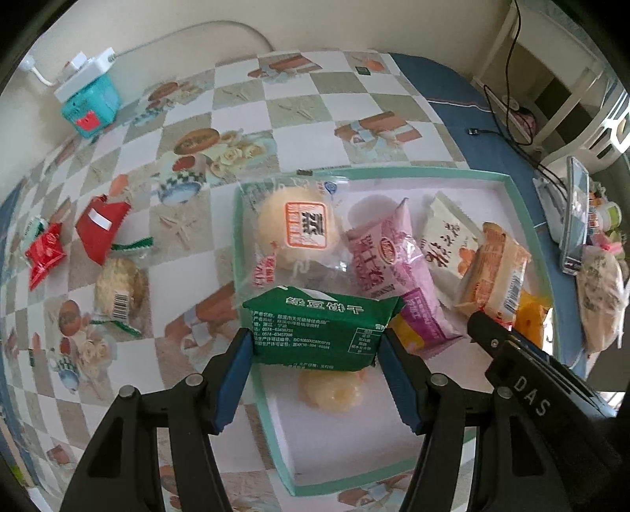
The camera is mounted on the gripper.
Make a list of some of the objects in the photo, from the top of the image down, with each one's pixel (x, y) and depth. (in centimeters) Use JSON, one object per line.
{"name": "round yellow pastry", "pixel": [295, 224], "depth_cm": 13.4}
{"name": "clear wrapped cookie", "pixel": [290, 232], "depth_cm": 13.2}
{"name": "white snack packet", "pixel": [450, 241], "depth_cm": 17.4}
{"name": "pink snack packet", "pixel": [388, 261], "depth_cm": 13.9}
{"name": "round yellow pastry", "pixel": [120, 276], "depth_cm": 15.3}
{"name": "orange snack packet", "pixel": [493, 287], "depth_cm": 15.3}
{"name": "clear wrapped cookie", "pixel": [120, 289], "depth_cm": 15.0}
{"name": "round yellow pastry", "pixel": [333, 391], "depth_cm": 12.6}
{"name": "white tray", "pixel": [314, 451], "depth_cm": 14.6}

